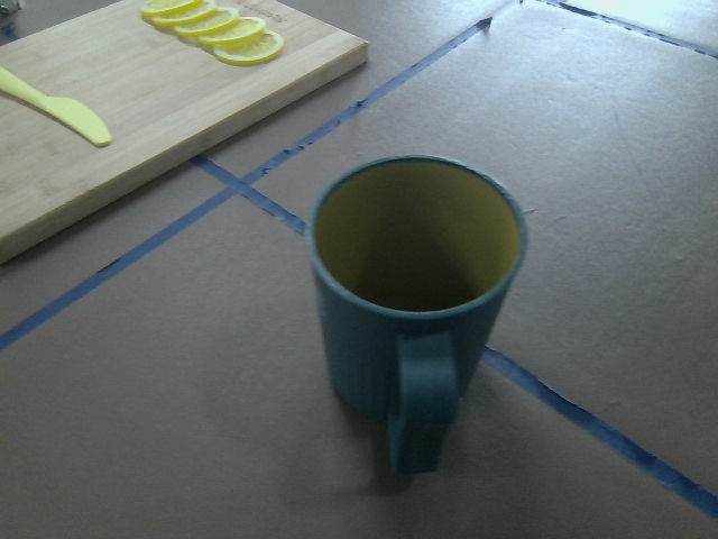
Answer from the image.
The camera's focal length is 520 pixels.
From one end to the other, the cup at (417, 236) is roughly 11.8 cm.
